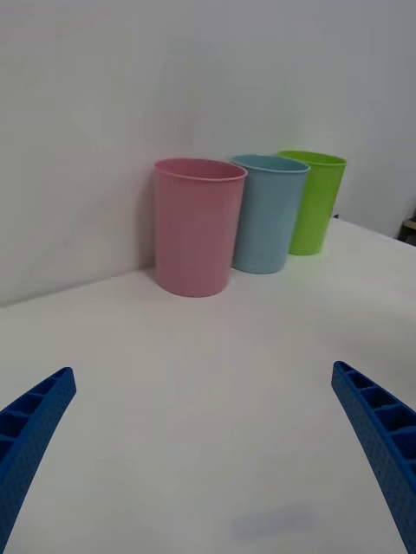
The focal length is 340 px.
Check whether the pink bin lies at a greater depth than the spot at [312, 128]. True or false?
false
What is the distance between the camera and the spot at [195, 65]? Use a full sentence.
The distance from the camera to the spot at [195, 65] comes out to 60.1 centimetres.
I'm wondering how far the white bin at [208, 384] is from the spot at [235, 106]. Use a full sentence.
I can't find the white bin in this picture.
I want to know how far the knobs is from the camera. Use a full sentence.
I don't see the knobs anywhere in the frame.
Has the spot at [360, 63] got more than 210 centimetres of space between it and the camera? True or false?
false
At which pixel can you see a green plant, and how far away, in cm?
I can't see the green plant here.
